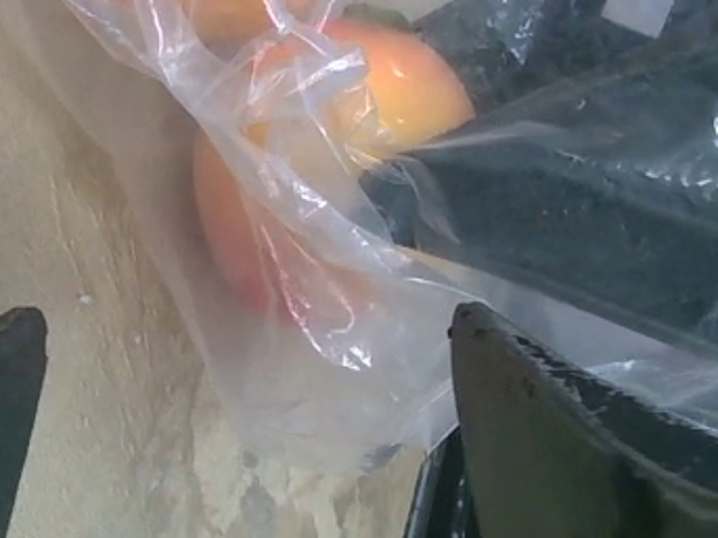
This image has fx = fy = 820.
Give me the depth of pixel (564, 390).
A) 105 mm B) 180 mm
A
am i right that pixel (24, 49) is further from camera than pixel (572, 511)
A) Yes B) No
A
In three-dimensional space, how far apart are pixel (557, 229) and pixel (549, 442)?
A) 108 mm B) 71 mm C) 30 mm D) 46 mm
B
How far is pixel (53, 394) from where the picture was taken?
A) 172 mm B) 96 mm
A
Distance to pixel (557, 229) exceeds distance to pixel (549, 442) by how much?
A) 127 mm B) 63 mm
B
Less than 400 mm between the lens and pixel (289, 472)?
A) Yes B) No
A
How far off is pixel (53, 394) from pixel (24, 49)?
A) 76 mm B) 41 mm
A
